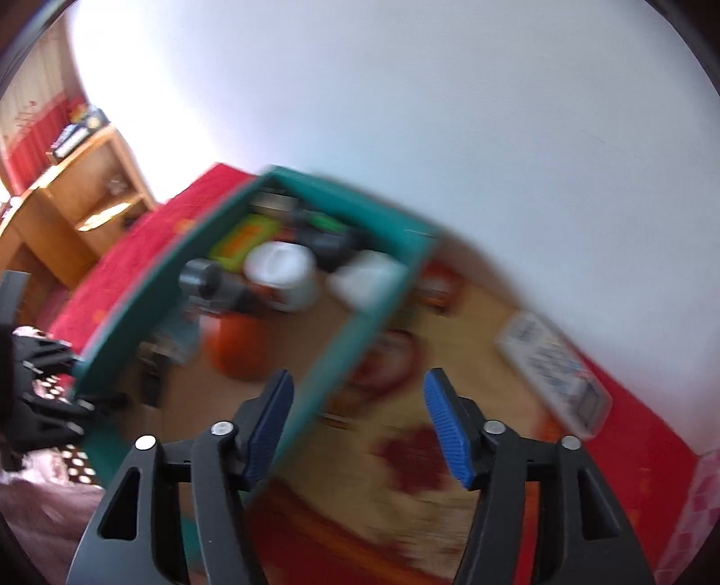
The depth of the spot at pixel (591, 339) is 0.203 metres.
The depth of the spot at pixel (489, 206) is 0.188 metres.
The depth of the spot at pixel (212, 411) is 0.190 metres.
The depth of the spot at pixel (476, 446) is 0.066 metres.
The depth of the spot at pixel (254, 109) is 0.233 metres.
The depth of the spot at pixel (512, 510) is 0.041 metres.
